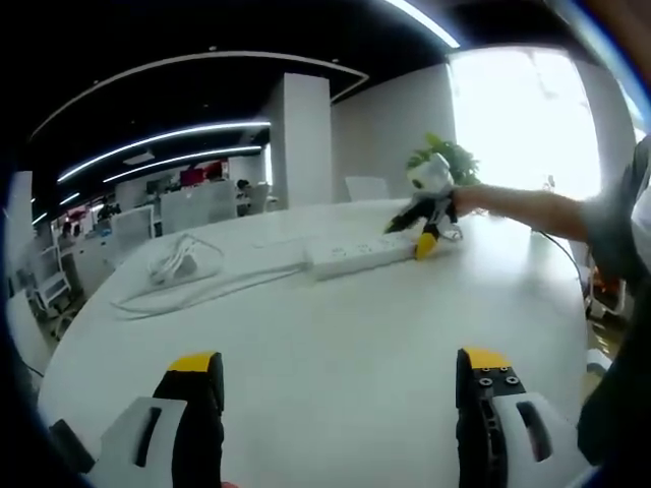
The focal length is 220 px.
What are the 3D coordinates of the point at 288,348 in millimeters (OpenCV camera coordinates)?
(-36, 76, 157)

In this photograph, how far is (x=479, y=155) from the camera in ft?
5.026

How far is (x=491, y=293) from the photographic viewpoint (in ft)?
0.719

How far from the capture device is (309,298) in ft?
0.728

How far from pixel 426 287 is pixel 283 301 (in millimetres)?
166

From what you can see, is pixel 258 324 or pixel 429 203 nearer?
pixel 258 324

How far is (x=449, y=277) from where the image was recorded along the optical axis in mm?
261

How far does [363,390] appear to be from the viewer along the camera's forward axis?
4.78 inches

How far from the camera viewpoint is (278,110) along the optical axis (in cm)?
251.4

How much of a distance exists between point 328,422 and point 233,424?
59 mm

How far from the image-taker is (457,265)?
0.293 meters

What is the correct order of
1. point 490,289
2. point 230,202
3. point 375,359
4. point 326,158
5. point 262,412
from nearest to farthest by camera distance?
point 262,412 → point 375,359 → point 490,289 → point 230,202 → point 326,158

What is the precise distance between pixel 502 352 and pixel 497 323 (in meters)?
0.043

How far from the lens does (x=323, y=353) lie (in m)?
0.153

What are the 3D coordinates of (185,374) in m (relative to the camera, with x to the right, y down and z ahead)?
(-0.064, 0.053, 0.065)

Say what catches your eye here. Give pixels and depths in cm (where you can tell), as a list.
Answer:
- green plant (461,163): 73.6 cm
- white round desk (336,336): 17.2 cm
- thin white cable (204,290)
- strip (351,254): 30.1 cm

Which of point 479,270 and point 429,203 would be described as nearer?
point 479,270

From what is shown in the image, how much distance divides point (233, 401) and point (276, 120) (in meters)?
3.303
